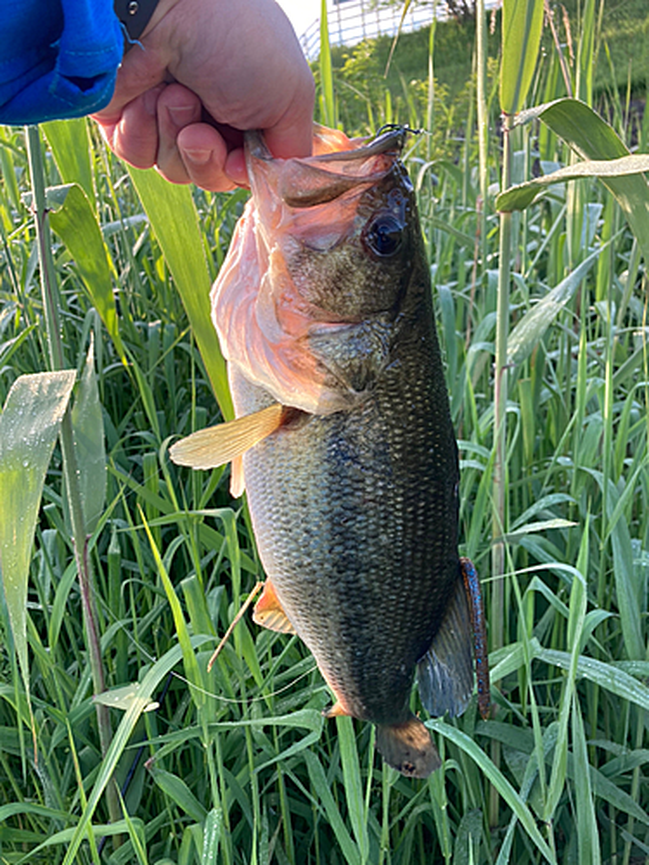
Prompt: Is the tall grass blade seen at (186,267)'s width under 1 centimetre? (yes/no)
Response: no

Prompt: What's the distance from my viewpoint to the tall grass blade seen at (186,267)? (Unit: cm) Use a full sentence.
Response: The tall grass blade seen at (186,267) appears at a camera distance of 73.2 centimetres.

